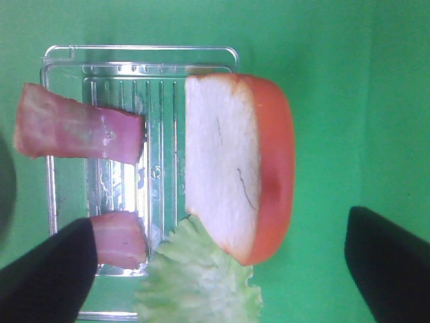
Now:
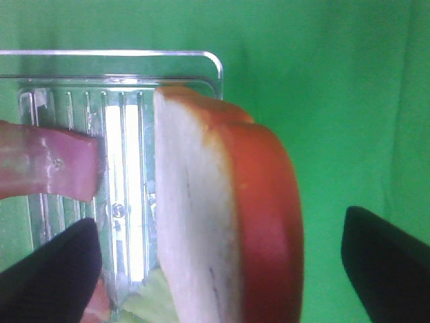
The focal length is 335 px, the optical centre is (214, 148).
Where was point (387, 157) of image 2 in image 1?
[361, 130]
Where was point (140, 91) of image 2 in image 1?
[174, 81]
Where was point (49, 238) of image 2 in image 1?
[99, 195]
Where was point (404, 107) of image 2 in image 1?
[372, 92]
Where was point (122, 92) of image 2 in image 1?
[161, 81]
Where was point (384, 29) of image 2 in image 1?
[356, 34]
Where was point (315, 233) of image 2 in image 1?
[307, 191]
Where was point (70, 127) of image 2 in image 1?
[121, 108]
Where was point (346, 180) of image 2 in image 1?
[330, 148]
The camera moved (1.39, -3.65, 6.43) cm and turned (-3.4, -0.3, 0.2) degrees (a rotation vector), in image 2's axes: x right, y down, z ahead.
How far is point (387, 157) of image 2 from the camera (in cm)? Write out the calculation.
Match in image 1: (361, 130)
Lens distortion: small
Corrected for the turn = (361, 130) rotated by (3.4, 0.3, -0.2) degrees = (364, 109)
Parallax in y = 109 - 157 = -48 px
Pixels from centre = 109 - 148 = -39 px
Depth = (focal length · move down - pixels from centre · move ahead) / parallax = (335 · (-3.65) - (-39) · 6.43) / (-48) = (-1222.75 - (-250.77)) / (-48) = -971.98 / (-48) = 20.2 cm
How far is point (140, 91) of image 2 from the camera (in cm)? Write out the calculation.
Match in image 1: (174, 81)
Lens distortion: small
Corrected for the turn = (174, 81) rotated by (3.4, 0.3, -0.2) degrees = (175, 60)
Parallax in x = 175 - 140 = 35 px
Pixels from centre = 175 - 214 = -39 px
Depth = (focal length · move right - pixels from centre · move ahead) / parallax = (335 · 1.39 - (-39) · 6.43) / 35 = (465.65 - (-250.77)) / 35 = 716.42 / 35 = 20.5 cm
